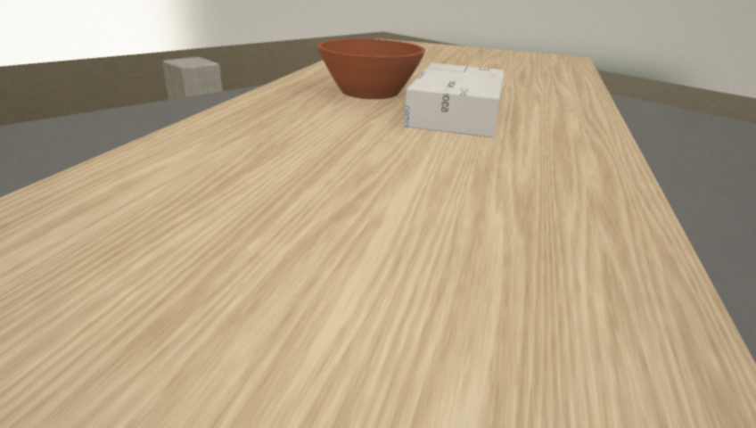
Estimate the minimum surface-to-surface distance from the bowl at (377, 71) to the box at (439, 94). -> 0.3 in
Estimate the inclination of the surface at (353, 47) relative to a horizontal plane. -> 67 deg
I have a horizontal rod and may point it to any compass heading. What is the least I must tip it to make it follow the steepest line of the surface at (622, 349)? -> 0 deg
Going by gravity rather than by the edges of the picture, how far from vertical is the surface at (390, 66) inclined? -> 24 deg
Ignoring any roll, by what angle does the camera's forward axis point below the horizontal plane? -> 28 deg
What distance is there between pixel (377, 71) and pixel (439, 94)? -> 3.0 in
